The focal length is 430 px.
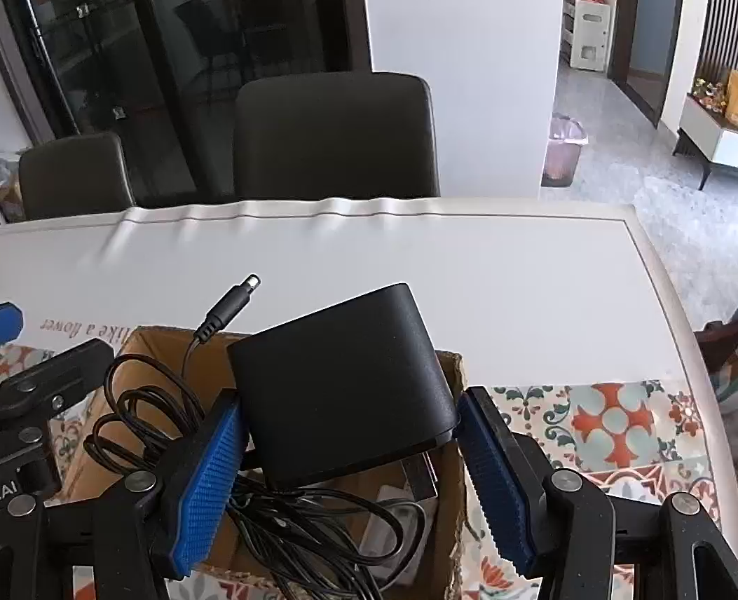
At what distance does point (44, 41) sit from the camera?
1227 mm

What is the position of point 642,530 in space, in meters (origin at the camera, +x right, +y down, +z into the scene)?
(0.053, 0.045, 0.062)

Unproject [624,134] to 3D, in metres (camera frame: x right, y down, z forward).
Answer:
(1.575, -0.993, 2.166)

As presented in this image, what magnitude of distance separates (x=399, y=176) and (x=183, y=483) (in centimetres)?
71.5

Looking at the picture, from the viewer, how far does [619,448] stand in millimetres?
341

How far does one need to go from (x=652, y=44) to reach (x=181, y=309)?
146.20 inches

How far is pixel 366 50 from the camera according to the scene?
117.5 cm

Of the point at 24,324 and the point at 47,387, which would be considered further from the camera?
the point at 24,324

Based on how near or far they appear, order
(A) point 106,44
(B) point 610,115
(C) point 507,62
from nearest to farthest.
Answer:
(C) point 507,62
(A) point 106,44
(B) point 610,115

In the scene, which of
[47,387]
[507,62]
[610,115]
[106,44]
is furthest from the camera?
[610,115]

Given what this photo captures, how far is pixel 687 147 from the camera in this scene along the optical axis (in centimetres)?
184.9

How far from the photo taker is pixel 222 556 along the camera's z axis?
30.1cm

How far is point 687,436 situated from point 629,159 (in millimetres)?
2172

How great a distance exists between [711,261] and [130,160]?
2666 mm

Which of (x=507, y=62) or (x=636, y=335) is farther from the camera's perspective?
(x=507, y=62)

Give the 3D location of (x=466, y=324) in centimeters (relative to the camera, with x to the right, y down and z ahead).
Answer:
(10.4, 2.7, 45.4)

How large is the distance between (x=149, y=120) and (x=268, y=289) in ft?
5.00

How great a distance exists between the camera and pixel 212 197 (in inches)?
71.08

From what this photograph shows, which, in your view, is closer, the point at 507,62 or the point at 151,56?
the point at 507,62

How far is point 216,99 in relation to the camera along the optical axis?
1448 millimetres

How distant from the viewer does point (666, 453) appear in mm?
327

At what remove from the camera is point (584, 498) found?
0.218 feet

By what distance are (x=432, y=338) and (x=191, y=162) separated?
5.252 ft
